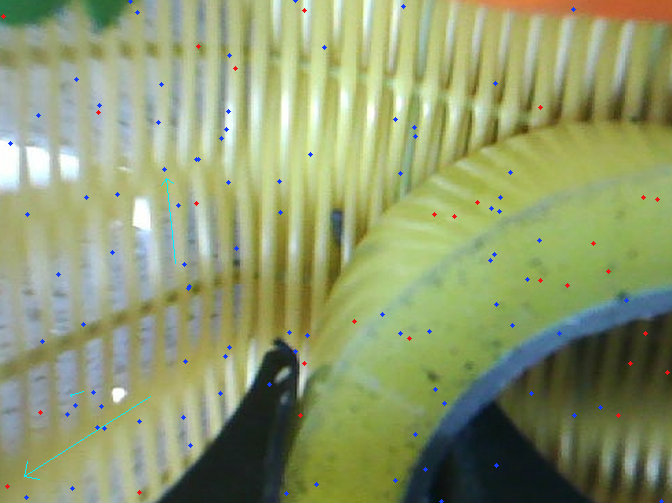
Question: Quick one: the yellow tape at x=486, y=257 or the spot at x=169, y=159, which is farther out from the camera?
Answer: Depth comparison of the spot at x=169, y=159 and the yellow tape at x=486, y=257: the farther is the spot at x=169, y=159.

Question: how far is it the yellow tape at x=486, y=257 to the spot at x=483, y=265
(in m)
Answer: A straight line from the yellow tape at x=486, y=257 to the spot at x=483, y=265 would be 0.001 m long.

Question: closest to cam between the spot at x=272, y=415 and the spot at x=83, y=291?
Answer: Between the spot at x=272, y=415 and the spot at x=83, y=291, the one more in the foreground is the spot at x=272, y=415.

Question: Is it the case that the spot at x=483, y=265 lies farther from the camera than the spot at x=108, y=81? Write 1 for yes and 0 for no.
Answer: 0

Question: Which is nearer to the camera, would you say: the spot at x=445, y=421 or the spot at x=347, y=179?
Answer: Looking at the spot at x=445, y=421 and the spot at x=347, y=179, what sits nearer the lens is the spot at x=445, y=421.

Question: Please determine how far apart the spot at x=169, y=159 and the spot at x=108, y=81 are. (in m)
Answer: The Euclidean distance from the spot at x=169, y=159 to the spot at x=108, y=81 measures 0.020 m.

